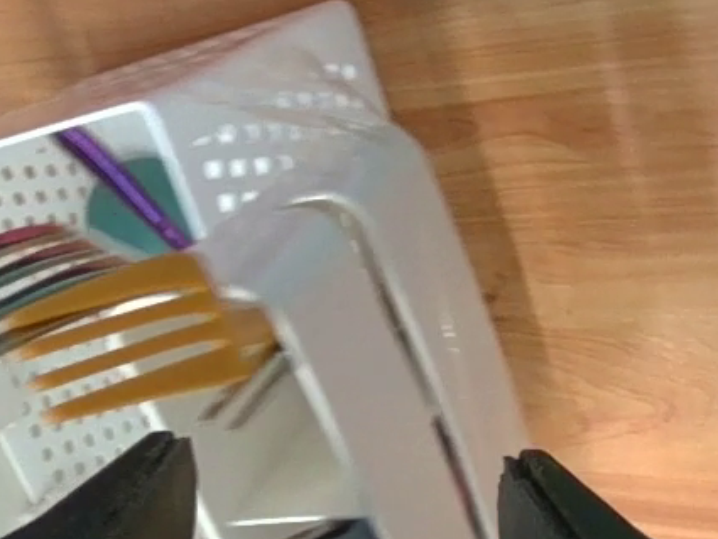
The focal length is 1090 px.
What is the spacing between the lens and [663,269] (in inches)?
12.91

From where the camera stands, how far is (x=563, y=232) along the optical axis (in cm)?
33.9

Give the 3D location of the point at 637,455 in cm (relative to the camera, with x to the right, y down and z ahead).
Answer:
(9.3, 6.2, 36.2)

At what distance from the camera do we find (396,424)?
26.5 cm

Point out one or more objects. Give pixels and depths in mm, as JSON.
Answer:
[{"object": "gold fork", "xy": [230, 345], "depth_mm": 236}]

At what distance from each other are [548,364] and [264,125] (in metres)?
0.136

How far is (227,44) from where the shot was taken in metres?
0.330

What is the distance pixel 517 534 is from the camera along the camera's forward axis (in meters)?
0.127

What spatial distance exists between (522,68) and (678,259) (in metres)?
0.073

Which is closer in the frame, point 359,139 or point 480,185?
point 359,139

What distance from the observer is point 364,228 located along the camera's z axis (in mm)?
273

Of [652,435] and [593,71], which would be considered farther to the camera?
[652,435]

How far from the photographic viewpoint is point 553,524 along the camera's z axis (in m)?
0.108

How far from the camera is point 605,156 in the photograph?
321 millimetres

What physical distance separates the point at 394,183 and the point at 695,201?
88 mm

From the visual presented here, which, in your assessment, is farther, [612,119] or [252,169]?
[612,119]

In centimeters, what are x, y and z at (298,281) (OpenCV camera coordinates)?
(-1.3, 0.3, 24.0)

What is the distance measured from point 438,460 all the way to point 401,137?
9.5 centimetres
